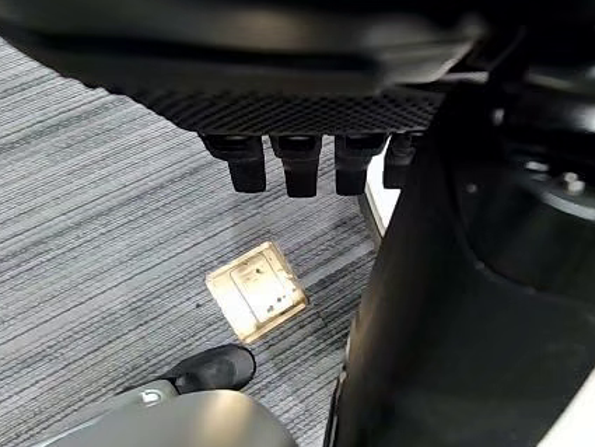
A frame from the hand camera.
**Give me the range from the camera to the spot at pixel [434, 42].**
Roughly 5.0 centimetres from the viewpoint.

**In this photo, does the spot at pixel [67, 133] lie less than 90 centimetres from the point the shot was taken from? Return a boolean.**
True

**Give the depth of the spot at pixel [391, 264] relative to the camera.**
6.4 centimetres from the camera.

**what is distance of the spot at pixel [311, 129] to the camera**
About 9.1 centimetres from the camera.

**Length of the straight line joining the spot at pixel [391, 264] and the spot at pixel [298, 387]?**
Estimated: 59.4 centimetres.

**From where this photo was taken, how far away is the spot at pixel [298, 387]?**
About 61.0 centimetres from the camera.

